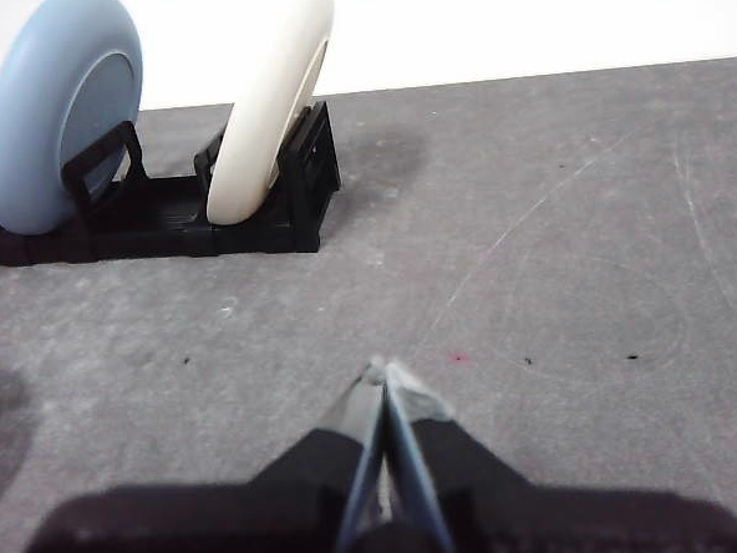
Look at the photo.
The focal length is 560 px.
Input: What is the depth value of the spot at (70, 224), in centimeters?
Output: 45.0
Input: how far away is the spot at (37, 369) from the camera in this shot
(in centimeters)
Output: 34.7
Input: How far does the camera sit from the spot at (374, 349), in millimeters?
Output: 324
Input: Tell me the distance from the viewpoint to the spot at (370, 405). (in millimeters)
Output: 106
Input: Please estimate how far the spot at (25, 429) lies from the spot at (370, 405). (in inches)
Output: 10.9
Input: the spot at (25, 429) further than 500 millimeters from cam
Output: no
